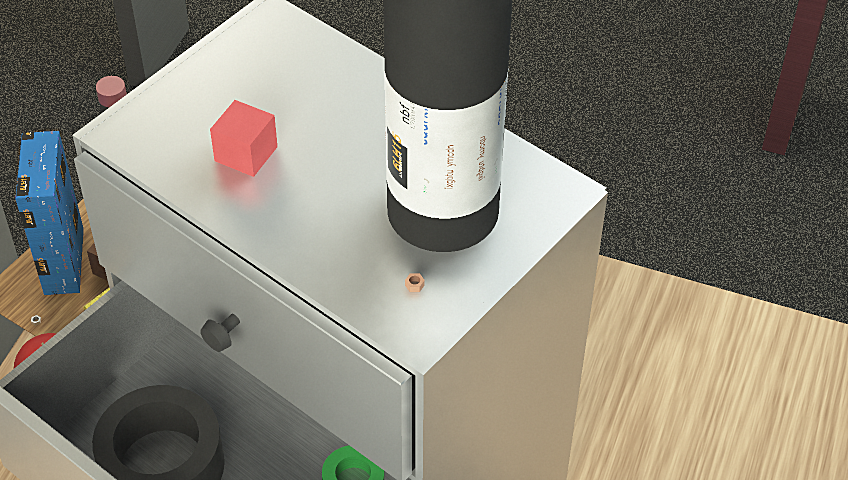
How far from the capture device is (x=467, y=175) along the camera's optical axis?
1.135 metres

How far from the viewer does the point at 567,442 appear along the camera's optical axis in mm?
1508

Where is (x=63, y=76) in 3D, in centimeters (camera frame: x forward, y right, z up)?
(314.9, -72.8, 33.0)

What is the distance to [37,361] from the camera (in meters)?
1.360

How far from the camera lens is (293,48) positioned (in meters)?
1.342

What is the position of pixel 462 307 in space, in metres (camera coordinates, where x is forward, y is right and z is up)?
(1.164, 0.029, -0.050)

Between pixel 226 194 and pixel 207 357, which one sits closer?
pixel 226 194

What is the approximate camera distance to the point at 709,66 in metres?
3.177

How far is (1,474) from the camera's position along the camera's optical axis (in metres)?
1.598

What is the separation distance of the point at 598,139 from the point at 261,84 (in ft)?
5.891

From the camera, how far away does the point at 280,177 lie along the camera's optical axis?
1.247 m

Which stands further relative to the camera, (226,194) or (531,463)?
(531,463)

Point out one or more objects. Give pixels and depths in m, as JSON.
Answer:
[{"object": "box", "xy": [50, 212], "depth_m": 1.639}]

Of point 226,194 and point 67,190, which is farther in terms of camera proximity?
point 67,190

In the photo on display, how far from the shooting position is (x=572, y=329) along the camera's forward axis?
134.3cm

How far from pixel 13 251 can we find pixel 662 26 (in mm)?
1551

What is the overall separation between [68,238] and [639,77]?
1708 mm

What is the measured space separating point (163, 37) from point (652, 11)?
1018mm
